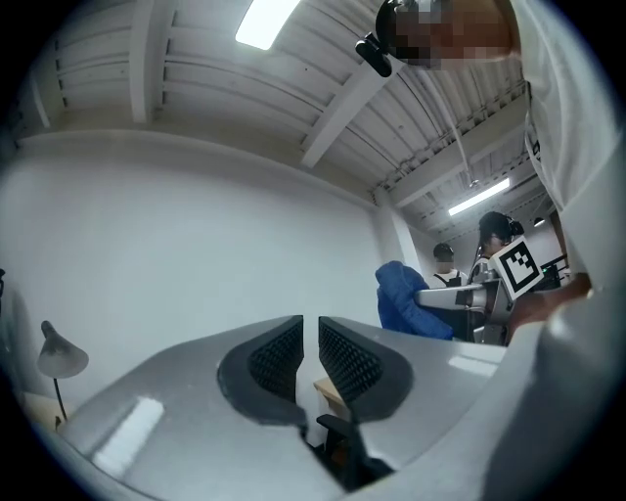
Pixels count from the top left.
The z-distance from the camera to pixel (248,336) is 2.7 in.
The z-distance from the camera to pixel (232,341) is 2.4 in.
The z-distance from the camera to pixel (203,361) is 1.8 in.
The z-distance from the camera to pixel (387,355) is 2.2 in.
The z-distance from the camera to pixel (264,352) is 2.5 in.
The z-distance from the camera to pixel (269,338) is 2.8 in.
